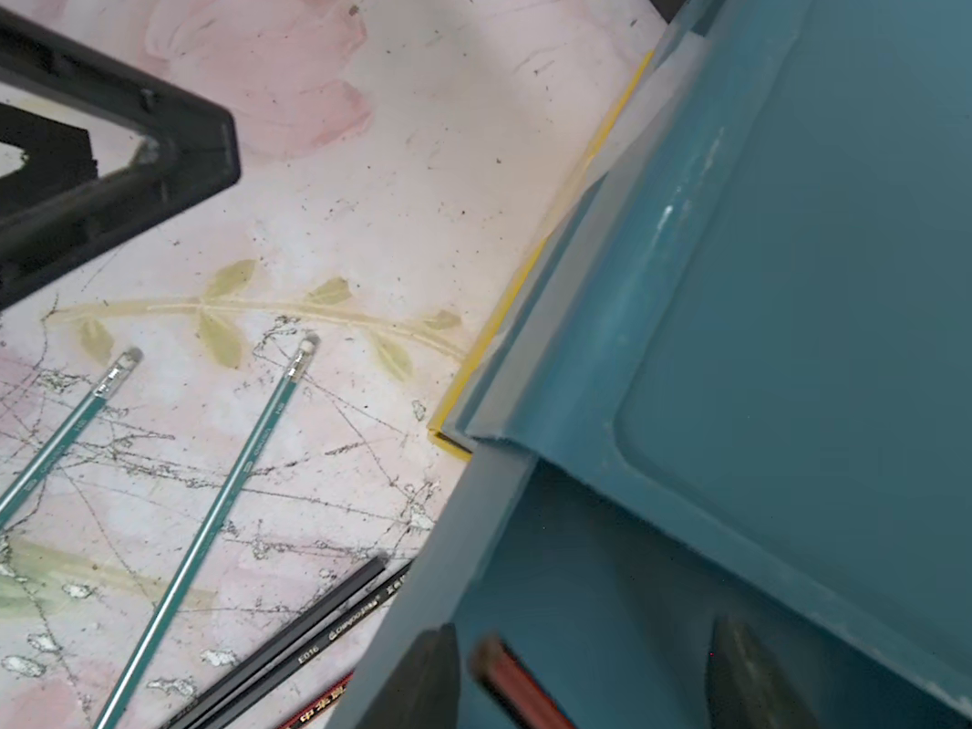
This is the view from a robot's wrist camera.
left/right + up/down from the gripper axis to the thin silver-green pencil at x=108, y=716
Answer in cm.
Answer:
Move the gripper 19.5 centimeters left and 16.5 centimeters down.
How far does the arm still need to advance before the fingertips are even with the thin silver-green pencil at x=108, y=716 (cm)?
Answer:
The thin silver-green pencil at x=108, y=716: 9.2 centimeters.
